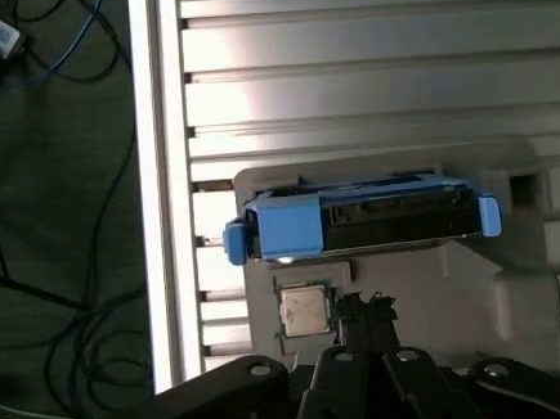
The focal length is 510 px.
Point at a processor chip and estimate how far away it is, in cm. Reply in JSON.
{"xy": [304, 309], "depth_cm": 34.8}
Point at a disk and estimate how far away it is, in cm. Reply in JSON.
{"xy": [361, 224], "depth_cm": 21.6}
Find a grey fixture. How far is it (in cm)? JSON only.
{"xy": [496, 291], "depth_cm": 22.9}
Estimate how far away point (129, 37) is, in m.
1.155
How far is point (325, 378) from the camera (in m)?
0.101
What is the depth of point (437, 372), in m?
0.105
